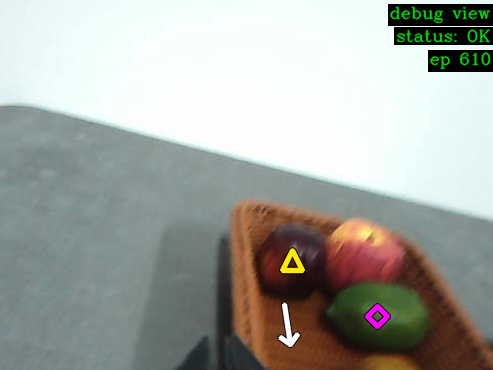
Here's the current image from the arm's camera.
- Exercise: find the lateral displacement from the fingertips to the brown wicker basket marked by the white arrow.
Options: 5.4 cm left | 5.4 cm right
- 5.4 cm right
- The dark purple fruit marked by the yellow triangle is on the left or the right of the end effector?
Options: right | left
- right
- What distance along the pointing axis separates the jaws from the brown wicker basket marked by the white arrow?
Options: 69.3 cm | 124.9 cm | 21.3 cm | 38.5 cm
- 21.3 cm
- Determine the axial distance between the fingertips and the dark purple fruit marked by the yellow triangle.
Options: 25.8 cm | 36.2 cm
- 25.8 cm
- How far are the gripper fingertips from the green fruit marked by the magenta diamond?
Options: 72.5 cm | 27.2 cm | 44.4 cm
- 27.2 cm
